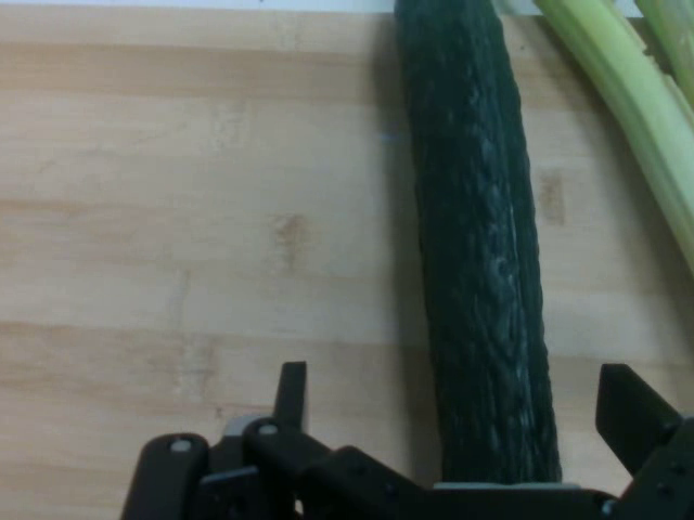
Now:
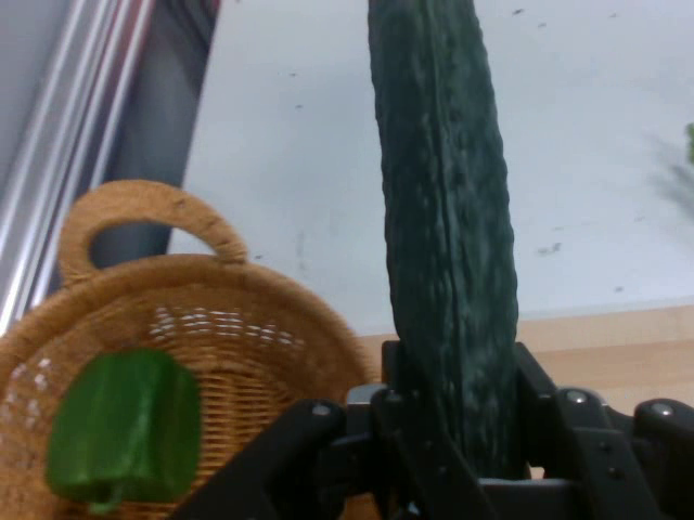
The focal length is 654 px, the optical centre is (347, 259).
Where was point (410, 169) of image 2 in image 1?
moved
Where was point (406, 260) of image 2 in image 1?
moved
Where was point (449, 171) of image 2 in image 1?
moved
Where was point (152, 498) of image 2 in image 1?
out of view
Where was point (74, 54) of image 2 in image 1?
out of view
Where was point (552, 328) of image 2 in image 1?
[139, 17]
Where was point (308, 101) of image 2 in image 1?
out of view
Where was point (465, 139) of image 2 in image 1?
moved
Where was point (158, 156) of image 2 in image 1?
out of view
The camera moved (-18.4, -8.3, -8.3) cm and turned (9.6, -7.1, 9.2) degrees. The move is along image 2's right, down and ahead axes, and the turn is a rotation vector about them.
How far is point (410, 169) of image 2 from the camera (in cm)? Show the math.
In image 1: it moved, so can't triangulate
Depth by eye ≈ 15.3 cm
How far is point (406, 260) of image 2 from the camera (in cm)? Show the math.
In image 1: it moved, so can't triangulate
Depth by eye ≈ 15.3 cm
